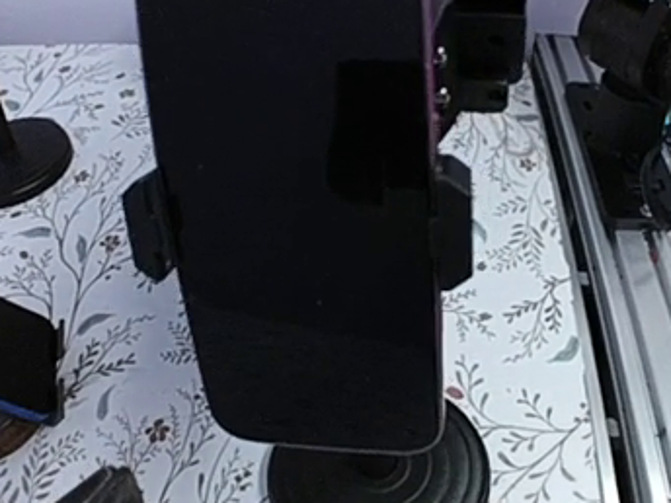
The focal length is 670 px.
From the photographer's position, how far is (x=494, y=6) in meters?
0.22

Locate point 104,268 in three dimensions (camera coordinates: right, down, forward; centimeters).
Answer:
(-16.1, 1.4, 44.7)

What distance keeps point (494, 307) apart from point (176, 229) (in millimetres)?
283

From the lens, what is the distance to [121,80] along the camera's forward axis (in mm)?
631

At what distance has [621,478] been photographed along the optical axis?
328mm

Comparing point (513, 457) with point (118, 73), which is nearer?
point (513, 457)

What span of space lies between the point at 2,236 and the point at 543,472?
409 mm

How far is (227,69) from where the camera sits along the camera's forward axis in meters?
0.15

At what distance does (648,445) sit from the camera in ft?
1.08

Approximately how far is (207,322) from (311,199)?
4.9 cm

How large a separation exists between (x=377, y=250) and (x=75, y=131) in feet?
1.61

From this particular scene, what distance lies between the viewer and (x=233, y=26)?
5.67 inches

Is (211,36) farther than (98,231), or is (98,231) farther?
(98,231)

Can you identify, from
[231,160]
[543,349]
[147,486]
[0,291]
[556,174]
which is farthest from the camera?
[556,174]

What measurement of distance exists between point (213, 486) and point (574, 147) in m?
0.39

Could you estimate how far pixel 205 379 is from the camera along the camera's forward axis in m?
0.19

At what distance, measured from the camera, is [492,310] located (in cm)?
41.0

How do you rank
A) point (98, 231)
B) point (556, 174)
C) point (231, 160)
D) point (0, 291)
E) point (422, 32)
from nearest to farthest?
point (422, 32) → point (231, 160) → point (0, 291) → point (98, 231) → point (556, 174)

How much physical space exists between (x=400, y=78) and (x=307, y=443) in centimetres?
11.0

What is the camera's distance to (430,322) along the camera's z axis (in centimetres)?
16.5

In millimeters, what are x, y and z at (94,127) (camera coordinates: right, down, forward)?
(-220, -107, 572)

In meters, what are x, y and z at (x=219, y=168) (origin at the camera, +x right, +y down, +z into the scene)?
(-0.028, -0.020, 0.160)

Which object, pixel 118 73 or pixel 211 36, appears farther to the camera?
pixel 118 73
